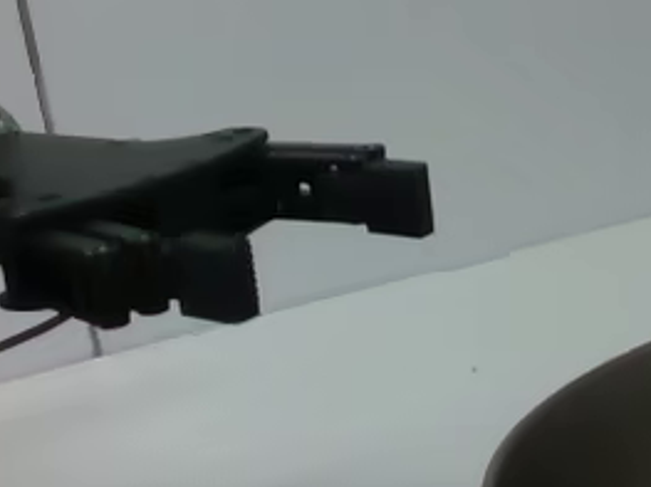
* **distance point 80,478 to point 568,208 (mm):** 387
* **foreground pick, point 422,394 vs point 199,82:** point 422,394
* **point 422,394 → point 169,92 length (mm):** 245
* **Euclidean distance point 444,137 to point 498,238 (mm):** 74
